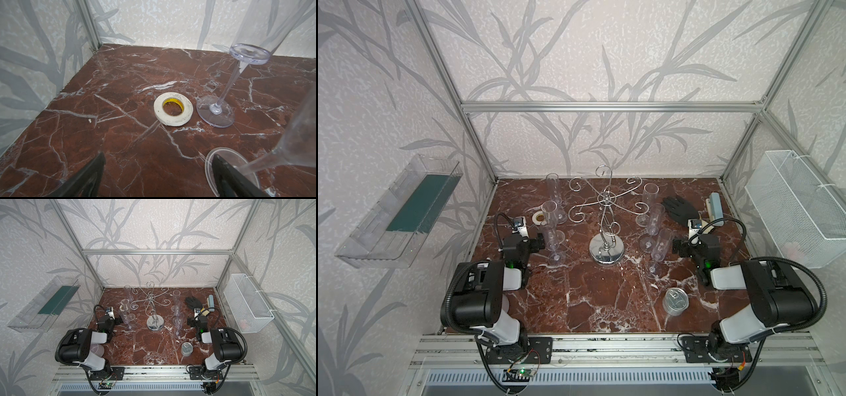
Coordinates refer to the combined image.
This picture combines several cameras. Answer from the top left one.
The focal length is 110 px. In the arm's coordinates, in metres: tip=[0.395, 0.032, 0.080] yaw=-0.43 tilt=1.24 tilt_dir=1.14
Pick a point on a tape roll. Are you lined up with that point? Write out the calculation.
Tape roll: pixel (173, 109)
Where the gripper would land, going straight down: (155, 180)
Gap right in the picture ~ 0.035 m
Gap up in the picture ~ 0.108 m
Picture right, in the arm's axes = (cos(yaw), sin(yaw)) = (cos(-0.43), sin(-0.43)) = (0.909, -0.417)
Picture up, in the arm's axes = (-sin(yaw), cos(yaw)) = (0.417, 0.909)
Move = gap right * picture right + gap up * picture up = 0.035 * (0.909, -0.417) + 0.108 * (0.417, 0.909) = (0.077, 0.084) m
Target = tip + move = (0.395, 0.032) + (0.077, 0.084) = (0.472, 0.116) m
Distance to move = sqrt(0.077**2 + 0.084**2) = 0.114 m
Lined up (within 0.02 m)? 0.114 >= 0.02, so no
